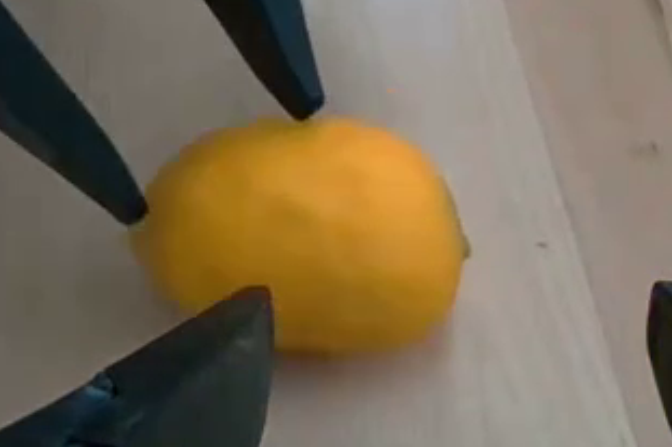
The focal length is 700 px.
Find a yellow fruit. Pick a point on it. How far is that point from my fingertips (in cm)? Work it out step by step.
Where the fingertips would meet: at (453, 322), depth ≈ 10.9 cm
Yellow fruit: at (303, 208), depth ≈ 15.0 cm
Ahead = object depth - fingertip depth = 15.0 - 10.9 = 4.1 cm
Right of the fingertips ≈ -2.8 cm
Down from the fingertips ≈ -1.7 cm
Distance = sqrt(ahead^2 + right^2 + down^2) = sqrt(4.1^2 + (-2.8)^2 + (-1.7)^2) = 5.2 cm
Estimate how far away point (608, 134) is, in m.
0.213
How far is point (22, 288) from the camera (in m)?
0.197
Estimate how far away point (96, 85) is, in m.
0.229
